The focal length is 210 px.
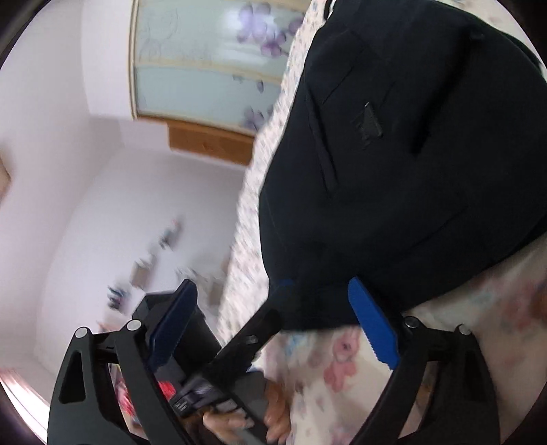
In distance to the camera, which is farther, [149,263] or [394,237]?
[149,263]

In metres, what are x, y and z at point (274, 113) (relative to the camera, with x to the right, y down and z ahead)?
(-0.006, -0.525, 0.927)

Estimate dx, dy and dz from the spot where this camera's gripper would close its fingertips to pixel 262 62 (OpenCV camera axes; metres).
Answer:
(-0.125, -1.566, 1.474)

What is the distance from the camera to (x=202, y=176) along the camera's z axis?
3245 mm

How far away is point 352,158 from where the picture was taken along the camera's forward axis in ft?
0.369

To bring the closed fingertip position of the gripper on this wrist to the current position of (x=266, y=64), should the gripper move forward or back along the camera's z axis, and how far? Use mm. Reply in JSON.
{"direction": "forward", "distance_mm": 1492}

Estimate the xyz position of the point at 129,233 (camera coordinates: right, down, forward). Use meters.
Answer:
(-1.972, 0.147, 2.358)

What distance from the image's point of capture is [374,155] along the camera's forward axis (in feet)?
0.318

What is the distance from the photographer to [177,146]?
10.486 feet

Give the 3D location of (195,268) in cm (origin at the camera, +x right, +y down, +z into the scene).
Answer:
(-99.3, 57.2, 245.6)

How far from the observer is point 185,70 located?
5.400ft

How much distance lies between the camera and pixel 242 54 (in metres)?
1.530

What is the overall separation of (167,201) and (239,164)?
1390 mm

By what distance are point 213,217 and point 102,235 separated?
1.685m

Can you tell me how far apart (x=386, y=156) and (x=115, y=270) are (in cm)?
291.4

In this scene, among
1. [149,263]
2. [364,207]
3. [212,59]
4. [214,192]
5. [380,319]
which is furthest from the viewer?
[214,192]

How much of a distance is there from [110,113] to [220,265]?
2.650m

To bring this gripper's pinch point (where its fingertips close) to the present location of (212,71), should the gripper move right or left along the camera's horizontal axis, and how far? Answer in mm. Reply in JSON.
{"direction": "left", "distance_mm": 644}

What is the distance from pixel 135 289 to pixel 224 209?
1.694 m

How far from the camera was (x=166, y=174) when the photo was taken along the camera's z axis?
303.9 centimetres

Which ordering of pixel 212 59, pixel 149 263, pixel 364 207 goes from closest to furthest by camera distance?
pixel 364 207 → pixel 212 59 → pixel 149 263

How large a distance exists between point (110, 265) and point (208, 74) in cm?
251.5

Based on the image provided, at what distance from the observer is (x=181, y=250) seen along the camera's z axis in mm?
2519

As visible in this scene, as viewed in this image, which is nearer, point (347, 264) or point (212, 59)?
point (347, 264)

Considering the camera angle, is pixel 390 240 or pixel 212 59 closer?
pixel 390 240

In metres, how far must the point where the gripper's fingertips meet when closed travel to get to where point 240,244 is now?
0.731

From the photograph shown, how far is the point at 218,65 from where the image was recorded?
1.624 metres
